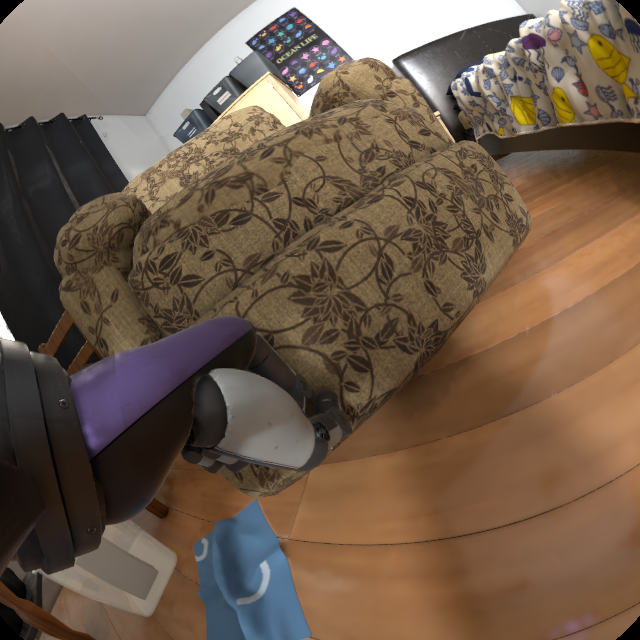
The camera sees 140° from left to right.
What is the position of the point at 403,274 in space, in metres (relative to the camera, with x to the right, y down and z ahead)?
(0.100, -0.054, 0.301)

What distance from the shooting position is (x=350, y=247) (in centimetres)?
29.2

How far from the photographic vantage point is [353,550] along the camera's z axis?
0.234 m

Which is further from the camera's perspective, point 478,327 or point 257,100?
point 257,100

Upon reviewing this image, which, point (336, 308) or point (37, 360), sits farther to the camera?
point (336, 308)

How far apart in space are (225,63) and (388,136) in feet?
8.230

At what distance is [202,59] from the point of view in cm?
143.5

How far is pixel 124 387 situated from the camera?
0.249ft

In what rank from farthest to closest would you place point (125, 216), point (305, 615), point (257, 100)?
point (257, 100) > point (125, 216) > point (305, 615)

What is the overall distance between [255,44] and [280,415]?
2790 millimetres

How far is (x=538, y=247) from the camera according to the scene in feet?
1.506

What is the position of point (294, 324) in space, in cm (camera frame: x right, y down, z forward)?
(-2.7, 0.5, 27.6)

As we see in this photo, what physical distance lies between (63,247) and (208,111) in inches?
75.25

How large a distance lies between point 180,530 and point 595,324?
35.11 inches

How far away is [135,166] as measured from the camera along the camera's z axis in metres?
1.579

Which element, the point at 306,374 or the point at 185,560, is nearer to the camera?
the point at 306,374

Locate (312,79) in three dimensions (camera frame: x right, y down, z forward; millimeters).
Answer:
(-60, -1934, 1487)

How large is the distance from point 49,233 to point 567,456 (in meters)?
1.956

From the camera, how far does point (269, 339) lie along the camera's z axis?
27.2cm

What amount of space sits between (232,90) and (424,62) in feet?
4.653

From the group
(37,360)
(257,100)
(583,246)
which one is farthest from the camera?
(257,100)

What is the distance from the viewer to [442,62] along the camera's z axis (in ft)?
3.645

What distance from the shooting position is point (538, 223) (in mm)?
526
